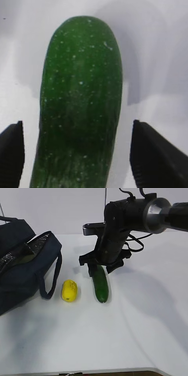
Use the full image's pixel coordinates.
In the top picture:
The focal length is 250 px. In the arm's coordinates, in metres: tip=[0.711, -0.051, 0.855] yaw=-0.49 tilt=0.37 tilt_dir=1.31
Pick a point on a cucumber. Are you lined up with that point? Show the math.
Cucumber: pixel (80, 122)
Going straight down, the gripper lands at: (76, 140)
Gap right in the image ~ 0.002 m
Gap up in the image ~ 0.009 m
Image right, in the arm's axes = (cos(yaw), sin(yaw)) = (cos(-0.49), sin(-0.49)) = (0.882, -0.471)
Image up, in the arm's axes = (-sin(yaw), cos(yaw)) = (0.471, 0.882)
Move = gap right * image right + gap up * image up = 0.002 * (0.882, -0.471) + 0.009 * (0.471, 0.882) = (0.006, 0.007) m
Target = tip + move = (0.711, -0.051) + (0.006, 0.007) = (0.717, -0.044) m
Distance to move = sqrt(0.006**2 + 0.007**2) = 0.009 m
Lined up (within 0.02 m)? 0.009 < 0.02, so yes
